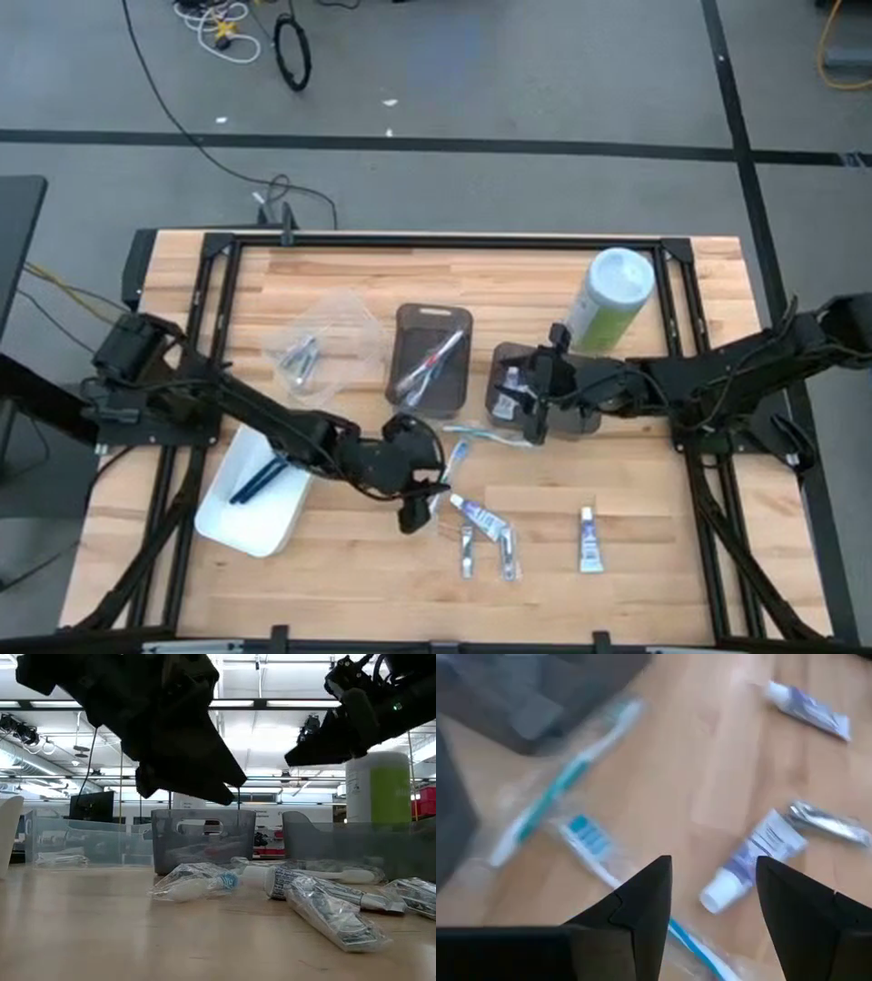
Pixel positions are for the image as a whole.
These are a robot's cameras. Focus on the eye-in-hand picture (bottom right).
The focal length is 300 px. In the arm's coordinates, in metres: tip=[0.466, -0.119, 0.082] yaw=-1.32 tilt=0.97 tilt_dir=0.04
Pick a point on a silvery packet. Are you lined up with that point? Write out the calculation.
Silvery packet: at (830, 824)
Going straight down, the gripper lands at: (668, 924)
Gap right in the image: about 0.124 m
Gap up in the image: about 0.081 m
Image right, in the arm's axes = (cos(yaw), sin(yaw)) = (cos(-1.32), sin(-1.32)) = (0.248, -0.969)
Image up, in the arm's axes = (-sin(yaw), cos(yaw)) = (0.969, 0.248)
Move = gap right * image right + gap up * image up = 0.124 * (0.248, -0.969) + 0.081 * (0.969, 0.248) = (0.109, -0.100) m
Goal = tip + move = (0.466, -0.119) + (0.109, -0.100) = (0.575, -0.219) m
Length of the move = sqrt(0.109^2 + (-0.100)^2) = 0.148 m
Lined up (within 0.02 m)? 0.148 >= 0.02, so no
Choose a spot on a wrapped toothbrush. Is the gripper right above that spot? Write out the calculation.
Wrapped toothbrush: at (569, 781)
Going straight down, the gripper lands at: (668, 924)
Gap right in the image: about -0.075 m
Gap up in the image: about 0.087 m
Image right, in the arm's axes = (cos(yaw), sin(yaw)) = (cos(-1.32), sin(-1.32)) = (0.248, -0.969)
Image up, in the arm's axes = (-sin(yaw), cos(yaw)) = (0.969, 0.248)
Move = gap right * image right + gap up * image up = -0.075 * (0.248, -0.969) + 0.087 * (0.969, 0.248) = (0.066, 0.094) m
Goal = tip + move = (0.466, -0.119) + (0.066, 0.094) = (0.532, -0.025) m
Length of the move = sqrt(0.066^2 + 0.094^2) = 0.115 m
Lined up (within 0.02 m)? 0.115 >= 0.02, so no
